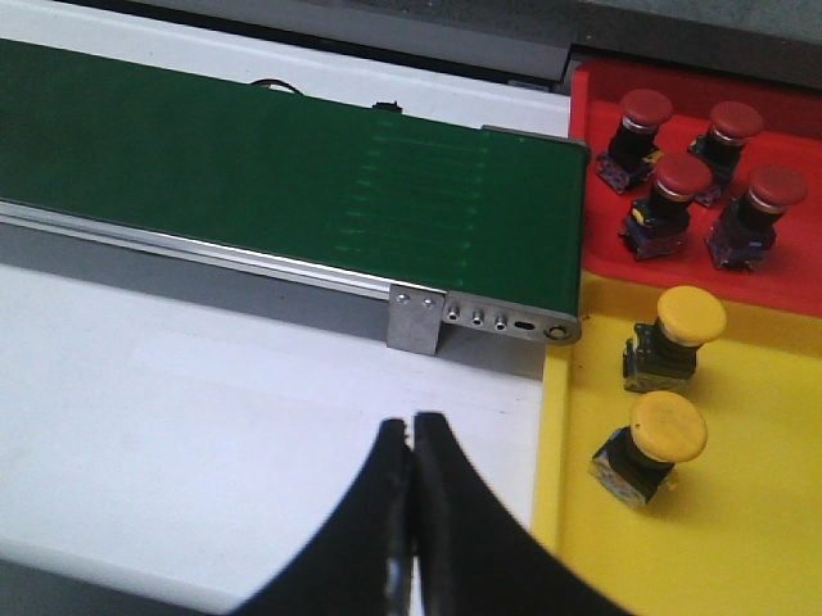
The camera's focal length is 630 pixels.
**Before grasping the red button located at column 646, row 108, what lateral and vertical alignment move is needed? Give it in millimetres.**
Right by 170mm and up by 34mm

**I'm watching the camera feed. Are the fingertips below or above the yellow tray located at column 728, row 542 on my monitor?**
Above

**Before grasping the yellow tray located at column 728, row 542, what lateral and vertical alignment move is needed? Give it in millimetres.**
Right by 178mm and down by 189mm

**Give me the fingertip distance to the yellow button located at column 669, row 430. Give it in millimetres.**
~242mm

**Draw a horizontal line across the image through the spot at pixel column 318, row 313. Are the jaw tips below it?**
Yes

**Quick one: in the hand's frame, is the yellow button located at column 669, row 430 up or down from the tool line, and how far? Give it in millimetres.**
Down by 105mm

